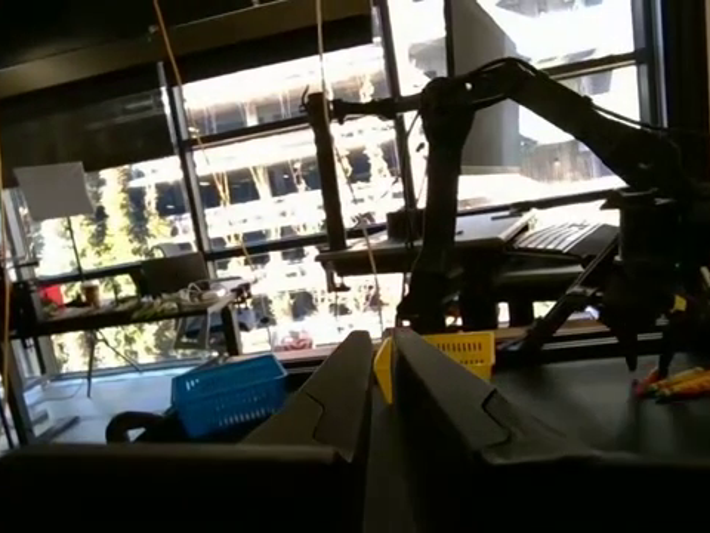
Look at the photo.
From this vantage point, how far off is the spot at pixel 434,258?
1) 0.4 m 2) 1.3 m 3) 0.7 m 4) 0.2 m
3
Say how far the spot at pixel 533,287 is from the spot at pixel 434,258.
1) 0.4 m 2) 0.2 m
1
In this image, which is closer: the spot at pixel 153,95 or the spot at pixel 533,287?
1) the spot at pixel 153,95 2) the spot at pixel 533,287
2
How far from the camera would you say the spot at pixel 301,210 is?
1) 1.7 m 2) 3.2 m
2
